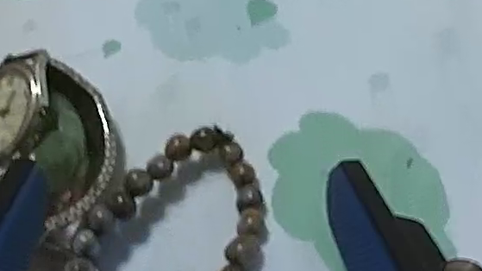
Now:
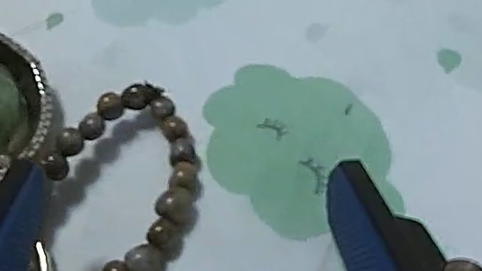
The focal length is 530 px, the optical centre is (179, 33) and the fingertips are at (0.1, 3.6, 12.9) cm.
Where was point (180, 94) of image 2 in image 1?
[246, 138]
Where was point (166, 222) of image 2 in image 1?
[235, 268]
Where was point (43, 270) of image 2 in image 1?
out of view
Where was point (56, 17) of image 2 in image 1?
[113, 45]
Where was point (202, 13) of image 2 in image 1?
[264, 53]
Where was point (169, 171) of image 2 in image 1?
[237, 216]
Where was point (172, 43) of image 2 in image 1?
[235, 82]
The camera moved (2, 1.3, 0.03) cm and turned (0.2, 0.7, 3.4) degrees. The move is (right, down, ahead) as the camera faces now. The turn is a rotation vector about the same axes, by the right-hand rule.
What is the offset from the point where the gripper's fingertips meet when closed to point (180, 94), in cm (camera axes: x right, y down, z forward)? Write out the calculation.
In image 1: (246, 138)
Lens distortion: small
Corrected for the turn = (246, 138) rotated by (-0.2, -0.7, -3.4) degrees = (246, 136)
Parallax in x = 246 - 180 = 66 px
Pixels from centre = 246 - 179 = 67 px
Depth = (focal length * move right - pixels from centre * move ahead) / parallax = (530 * 2 - 67 * 0.03) / 66 = (1060 - 2.01) / 66 = 1057.99 / 66 = 16.0 cm
Right of the camera = (x - centre x) * depth / focal length = (180 - 179) * 16.0 / 530 = 0.0 cm
Down from the camera = (y - centre y) * depth / focal length = (94 - 33) * 16.0 / 530 = 1.8 cm
From the fingertips = (right, down, depth) - fingertips = (0.0, 1.8, 16.0) - (0.1, 3.6, 12.9) = (-0.1, -1.8, 3.1) cm
Between the fingers? no
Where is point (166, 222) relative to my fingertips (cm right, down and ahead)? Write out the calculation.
In image 1: (235, 268)
Lens distortion: too large to triangulate
Depth ~ 13.0 cm
Right of the camera ~ -0.4 cm
Down from the camera ~ 4.8 cm
From the fingertips = (right, down, depth) - fingertips = (-0.4, 4.8, 13.0) - (0.1, 3.6, 12.9) = (-0.5, 1.2, 0.1) cm
Between the fingers? maybe
